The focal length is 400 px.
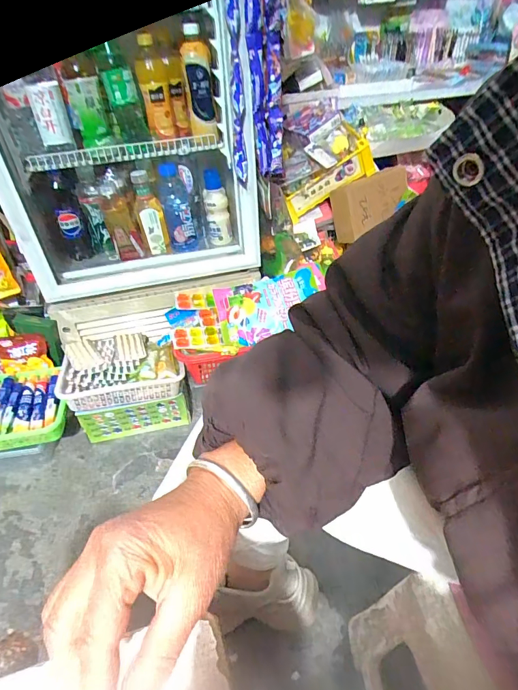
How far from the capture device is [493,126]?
0.423 ft

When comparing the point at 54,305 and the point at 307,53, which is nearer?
the point at 54,305

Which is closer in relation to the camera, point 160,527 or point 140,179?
point 160,527

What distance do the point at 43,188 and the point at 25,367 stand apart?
402 millimetres

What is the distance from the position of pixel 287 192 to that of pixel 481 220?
98.0 centimetres

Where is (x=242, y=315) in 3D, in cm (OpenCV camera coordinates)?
(-3.8, -6.7, 89.8)

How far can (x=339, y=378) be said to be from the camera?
28.7 cm

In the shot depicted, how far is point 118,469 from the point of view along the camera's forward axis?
882mm

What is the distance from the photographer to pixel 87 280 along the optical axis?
90.5 cm

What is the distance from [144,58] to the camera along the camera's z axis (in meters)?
0.76

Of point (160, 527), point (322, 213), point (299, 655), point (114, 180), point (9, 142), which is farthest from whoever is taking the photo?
point (322, 213)

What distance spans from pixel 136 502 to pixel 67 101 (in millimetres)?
814

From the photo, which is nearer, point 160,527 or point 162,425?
point 160,527

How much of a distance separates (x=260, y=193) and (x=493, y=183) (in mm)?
824

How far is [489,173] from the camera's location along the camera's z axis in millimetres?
137

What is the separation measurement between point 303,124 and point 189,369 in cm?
74.4

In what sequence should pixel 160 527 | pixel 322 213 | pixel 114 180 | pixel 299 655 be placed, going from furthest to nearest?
pixel 322 213 → pixel 114 180 → pixel 299 655 → pixel 160 527

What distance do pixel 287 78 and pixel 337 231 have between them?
0.43m

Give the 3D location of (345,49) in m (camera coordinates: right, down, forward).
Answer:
(0.296, -1.016, 1.359)

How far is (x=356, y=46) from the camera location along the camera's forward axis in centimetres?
142.5

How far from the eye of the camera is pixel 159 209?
934 millimetres

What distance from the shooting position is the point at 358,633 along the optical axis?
625 mm

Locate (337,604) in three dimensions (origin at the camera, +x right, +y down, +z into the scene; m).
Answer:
(0.133, 0.440, 0.669)
